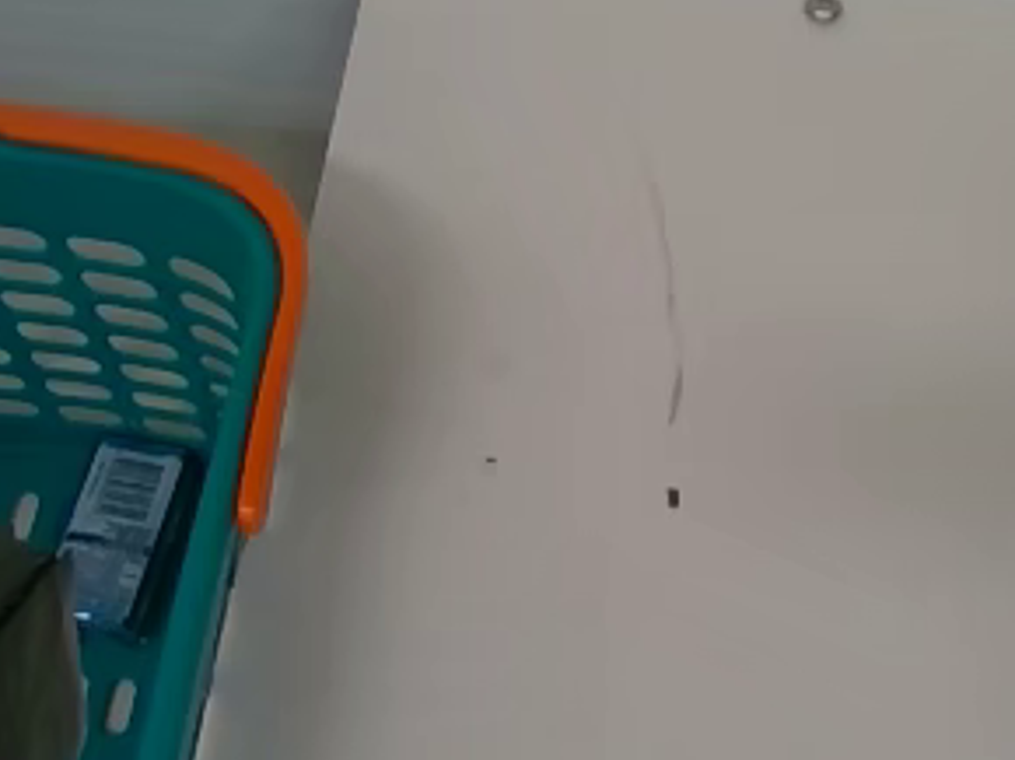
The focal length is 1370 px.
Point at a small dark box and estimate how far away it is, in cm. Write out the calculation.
Pixel: (127, 541)
Opposite edges: (97, 627), (152, 442)
Size in the image = √((152 - 97)² + (627 - 442)²) = 193 px
True size ≈ 7.6 cm
Depth = focal length × true size / size in the image = 1370 × 7.6 / 193 = 53.9 cm
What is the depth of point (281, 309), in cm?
37.5
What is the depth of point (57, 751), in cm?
11.1
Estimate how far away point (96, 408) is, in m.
0.54
